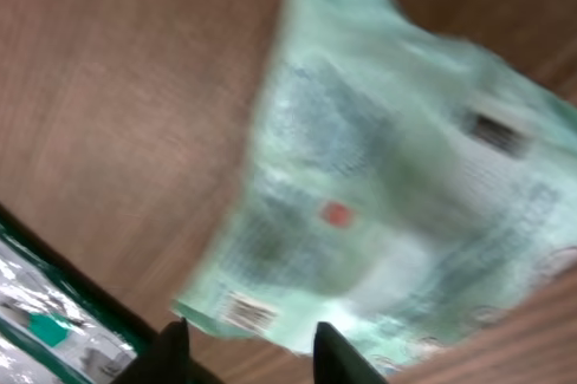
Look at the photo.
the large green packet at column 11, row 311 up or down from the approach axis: down
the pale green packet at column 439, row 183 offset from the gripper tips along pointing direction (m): 0.011
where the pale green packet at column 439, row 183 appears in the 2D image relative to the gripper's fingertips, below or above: above
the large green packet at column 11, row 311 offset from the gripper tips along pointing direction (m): 0.086
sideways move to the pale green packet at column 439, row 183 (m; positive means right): +0.044
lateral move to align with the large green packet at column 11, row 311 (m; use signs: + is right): -0.127
